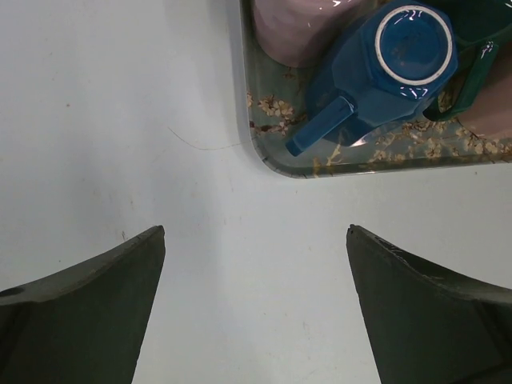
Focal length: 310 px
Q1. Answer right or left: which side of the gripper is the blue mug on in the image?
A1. right

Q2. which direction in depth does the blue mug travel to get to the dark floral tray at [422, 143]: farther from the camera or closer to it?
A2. farther

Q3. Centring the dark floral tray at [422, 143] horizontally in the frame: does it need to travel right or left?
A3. left

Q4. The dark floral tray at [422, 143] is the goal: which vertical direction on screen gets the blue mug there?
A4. down

